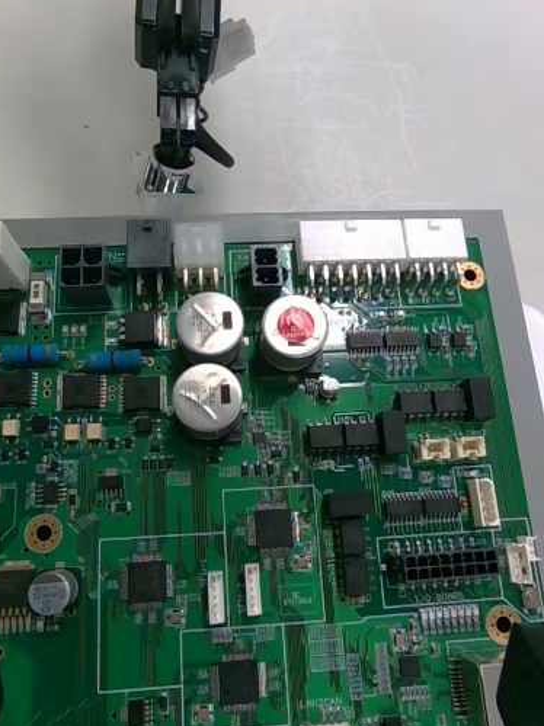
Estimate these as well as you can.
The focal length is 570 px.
[INFO] pixel (421, 710) observed depth (inches): 5.6
[INFO] pixel (424, 296) depth (from camera) (inches): 6.8
[INFO] pixel (284, 661) depth from viewpoint (inches): 5.5
[INFO] depth at pixel (536, 456) (inches): 6.3
[INFO] pixel (194, 544)/pixel (61, 15) farther from lens: pixel (61, 15)
[INFO] pixel (243, 90) range from camera (inches): 14.6
